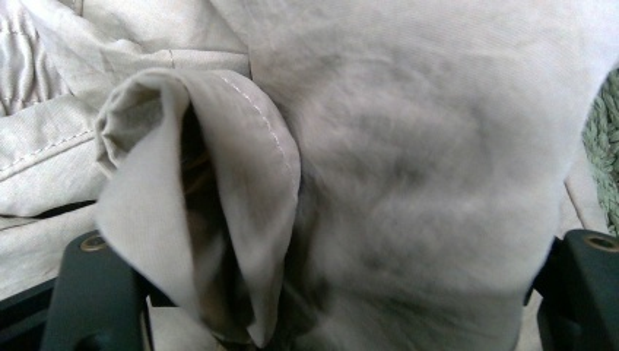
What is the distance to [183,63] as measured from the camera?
0.316 ft

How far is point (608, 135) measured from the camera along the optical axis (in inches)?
4.10

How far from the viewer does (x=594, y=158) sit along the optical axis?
9.6cm

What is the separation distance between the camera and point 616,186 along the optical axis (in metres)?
0.100
